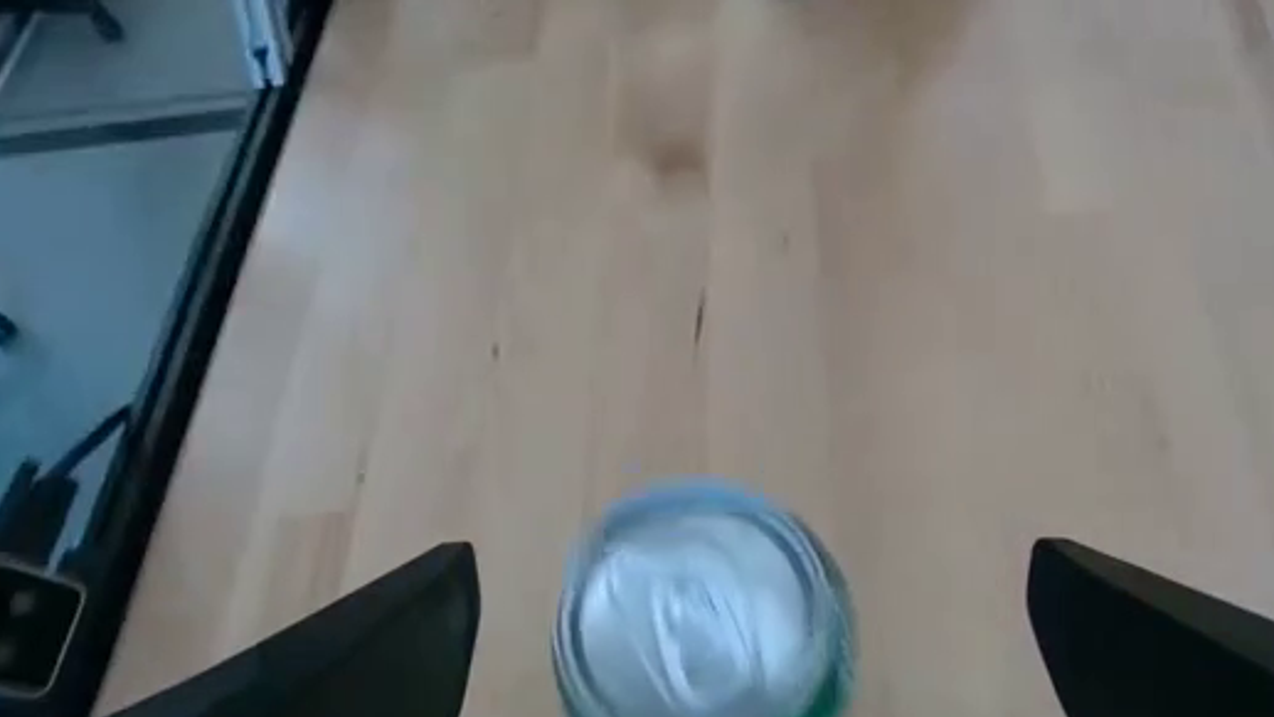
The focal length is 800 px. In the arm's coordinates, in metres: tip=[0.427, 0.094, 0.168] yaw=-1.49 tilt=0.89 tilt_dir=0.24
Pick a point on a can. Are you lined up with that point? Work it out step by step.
Can: pixel (705, 636)
Spot straight below the gripper: (790, 670)
Error right in the picture ≈ -0.016 m
Error up in the picture ≈ 0.006 m
Picture right, in the arm's axes = (cos(yaw), sin(yaw)) = (cos(-1.49), sin(-1.49)) = (0.081, -0.997)
Picture up, in the arm's axes = (-sin(yaw), cos(yaw)) = (0.997, 0.081)
Move = error right × picture right + error up × picture up = -0.016 × (0.081, -0.997) + 0.006 × (0.997, 0.081) = (0.005, 0.016) m
Goal = tip + move = (0.427, 0.094) + (0.005, 0.016) = (0.432, 0.110) m
Length of the move = √(0.005² + 0.016²) = 0.017 m
Lined up (within 0.02 m)? 0.017 < 0.02, so yes
